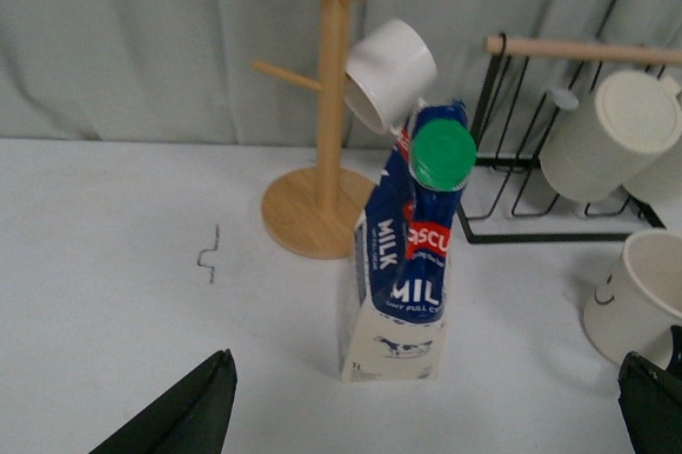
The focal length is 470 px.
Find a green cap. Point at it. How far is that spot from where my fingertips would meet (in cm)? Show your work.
Where the fingertips would meet: at (417, 355), depth ≈ 10.2 cm
Green cap: at (442, 149), depth ≈ 21.6 cm
Forward = object depth - fingertip depth = 21.6 - 10.2 = 11.4 cm
Right of the fingertips ≈ 2.2 cm
Down from the fingertips ≈ -7.0 cm
Total distance = √(forward² + right² + down²) = √(11.4² + 2.2² + (-7.0)²) = 13.6 cm
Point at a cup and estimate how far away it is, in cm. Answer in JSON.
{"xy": [390, 67], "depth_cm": 37.0}
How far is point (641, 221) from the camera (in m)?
0.53
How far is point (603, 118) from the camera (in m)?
0.36
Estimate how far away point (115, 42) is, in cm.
41.2
